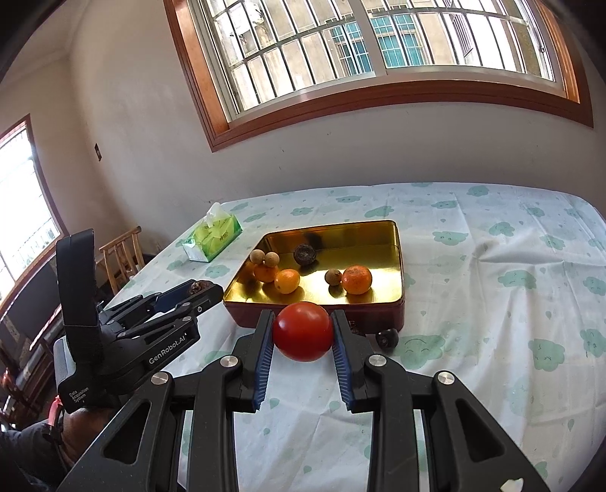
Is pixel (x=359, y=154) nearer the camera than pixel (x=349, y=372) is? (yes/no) no
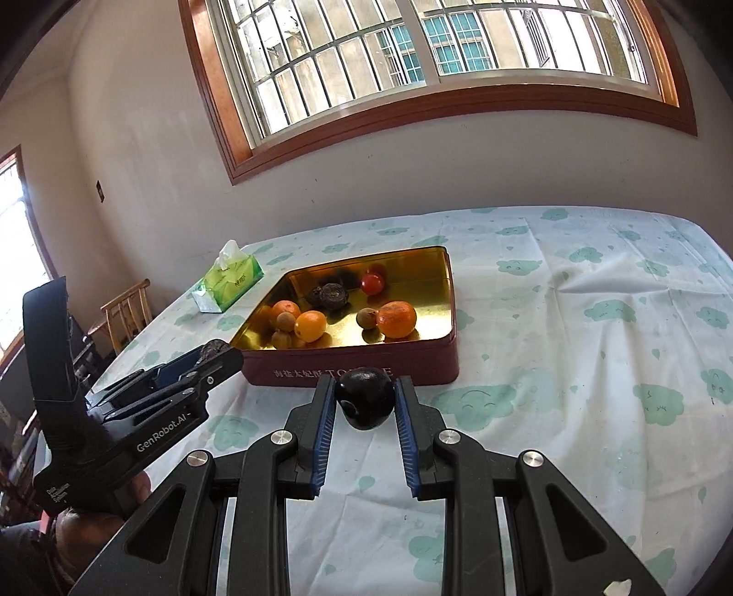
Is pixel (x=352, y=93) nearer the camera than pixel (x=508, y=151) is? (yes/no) no
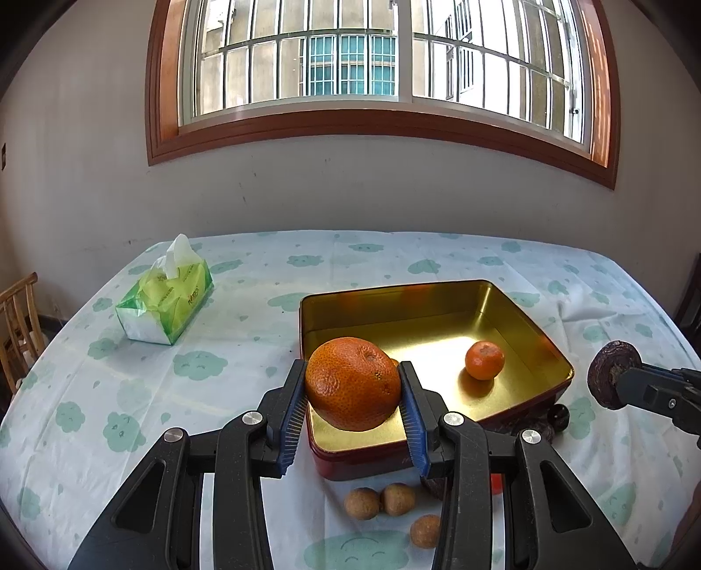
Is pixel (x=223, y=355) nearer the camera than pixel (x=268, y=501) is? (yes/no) no
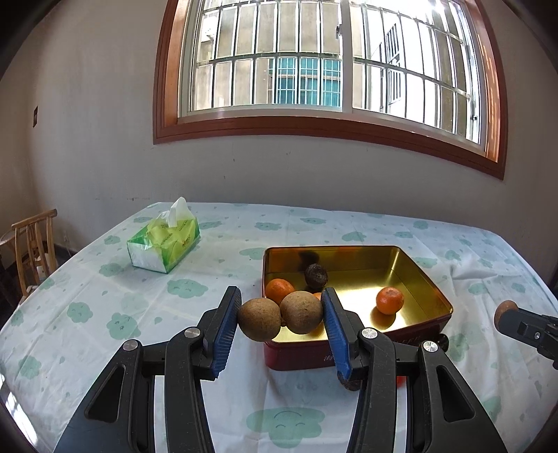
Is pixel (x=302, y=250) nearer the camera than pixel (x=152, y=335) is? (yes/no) no
